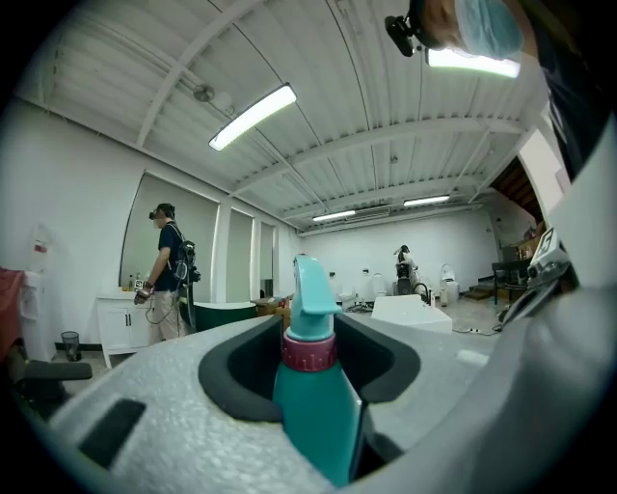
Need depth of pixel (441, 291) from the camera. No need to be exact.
Depth: 286 centimeters.
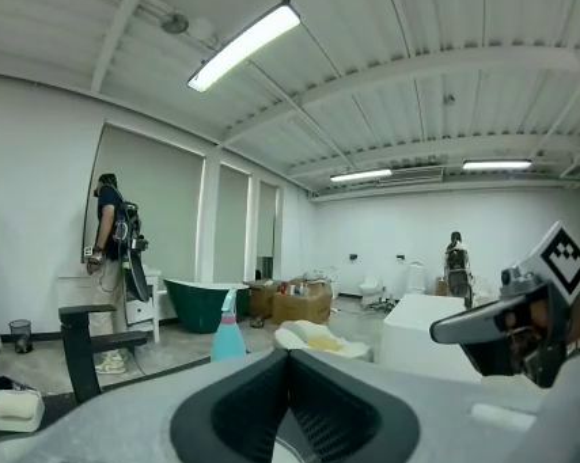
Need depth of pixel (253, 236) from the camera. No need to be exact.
Depth: 389 centimeters.
